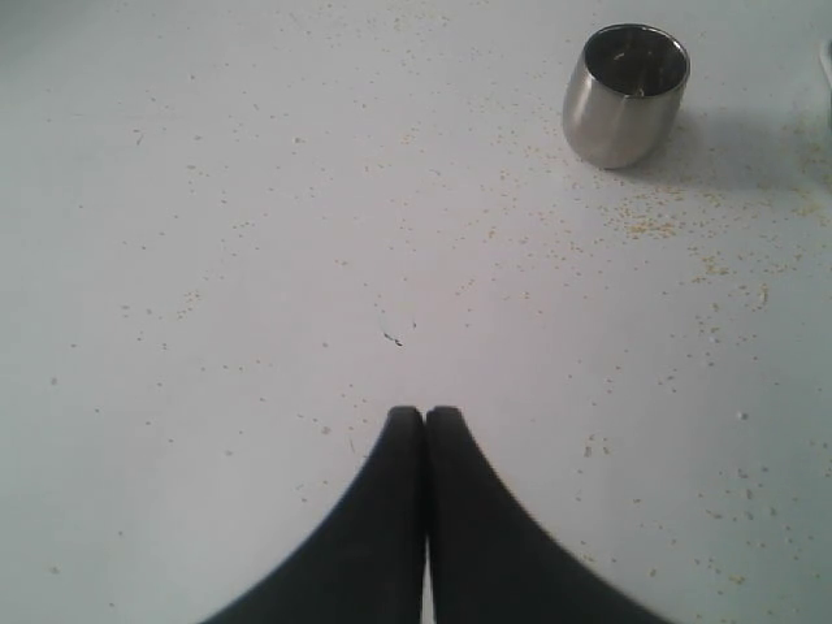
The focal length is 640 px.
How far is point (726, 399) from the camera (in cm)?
37.5
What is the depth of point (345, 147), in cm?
47.8
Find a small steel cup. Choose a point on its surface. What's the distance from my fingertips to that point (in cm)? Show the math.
Where the fingertips would meet: at (422, 453), depth ≈ 12.0 cm
Small steel cup: at (645, 65), depth ≈ 43.6 cm
Forward = object depth - fingertip depth = 43.6 - 12.0 = 31.6 cm
Right of the fingertips ≈ 15.5 cm
Down from the fingertips ≈ -17.9 cm
Distance = √(forward² + right² + down²) = √(31.6² + 15.5² + (-17.9)²) = 39.5 cm
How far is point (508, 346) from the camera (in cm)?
39.6
